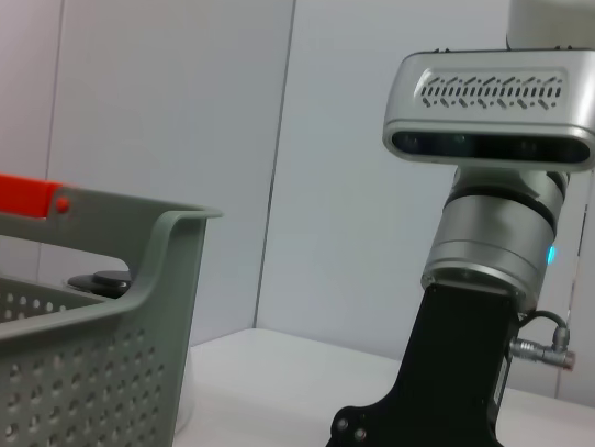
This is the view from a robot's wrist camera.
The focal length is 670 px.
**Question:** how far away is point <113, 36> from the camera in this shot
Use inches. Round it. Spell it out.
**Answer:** twenty-three inches

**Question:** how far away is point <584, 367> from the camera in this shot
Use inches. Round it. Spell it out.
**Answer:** thirty inches

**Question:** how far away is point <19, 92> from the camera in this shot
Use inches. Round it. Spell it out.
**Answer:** twenty inches

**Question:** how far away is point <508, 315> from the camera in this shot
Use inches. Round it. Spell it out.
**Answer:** twelve inches

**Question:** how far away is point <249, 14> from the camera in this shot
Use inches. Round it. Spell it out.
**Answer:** thirty inches

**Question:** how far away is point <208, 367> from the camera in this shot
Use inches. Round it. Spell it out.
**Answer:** twenty-eight inches

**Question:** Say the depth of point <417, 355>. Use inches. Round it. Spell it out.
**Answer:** twelve inches

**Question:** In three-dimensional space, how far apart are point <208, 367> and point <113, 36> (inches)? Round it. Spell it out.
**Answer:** thirteen inches

